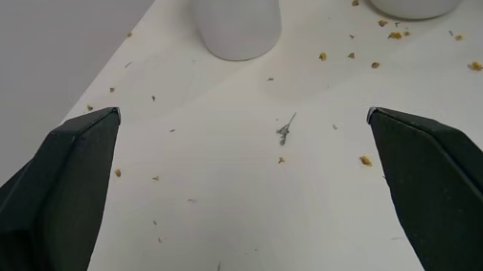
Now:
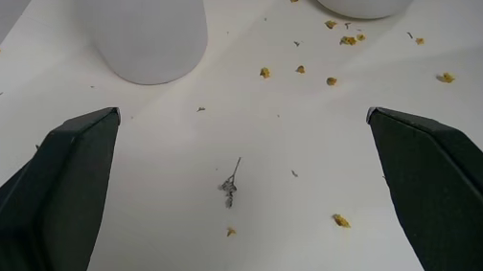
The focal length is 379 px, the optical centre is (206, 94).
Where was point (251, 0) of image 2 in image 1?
[320, 4]
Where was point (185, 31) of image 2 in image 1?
[263, 20]
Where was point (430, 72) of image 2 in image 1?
[463, 62]
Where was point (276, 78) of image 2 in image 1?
[331, 60]
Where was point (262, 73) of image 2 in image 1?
[320, 56]
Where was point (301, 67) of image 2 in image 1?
[352, 54]
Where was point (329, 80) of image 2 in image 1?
[373, 64]
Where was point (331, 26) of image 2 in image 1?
[382, 24]
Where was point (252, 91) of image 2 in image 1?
[311, 69]
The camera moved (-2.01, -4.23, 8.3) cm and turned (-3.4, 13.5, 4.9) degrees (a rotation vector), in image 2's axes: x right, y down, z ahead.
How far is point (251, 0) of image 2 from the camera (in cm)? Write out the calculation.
In image 1: (320, 4)
Lens distortion: small
Corrected for the turn = (320, 4) rotated by (3.4, -13.5, -4.9) degrees = (220, -22)
Parallax in x = 220 - 251 = -31 px
Pixels from centre = 220 - 206 = 14 px
Depth = (focal length * move right - pixels from centre * move ahead) / parallax = (379 * (-2.01) - 14 * 8.3) / (-31) = (-761.79 - 116.2) / (-31) = -877.99 / (-31) = 28.3 cm
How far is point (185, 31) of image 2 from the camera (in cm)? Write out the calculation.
In image 1: (263, 20)
Lens distortion: small
Corrected for the turn = (263, 20) rotated by (3.4, -13.5, -4.9) degrees = (166, -4)
Parallax in y = -4 - 31 = -35 px
Pixels from centre = -4 - 94 = -98 px
Depth = (focal length * move down - pixels from centre * move ahead) / parallax = (379 * (-4.23) - (-98) * 8.3) / (-35) = (-1603.17 - (-813.4)) / (-35) = -789.77 / (-35) = 22.6 cm
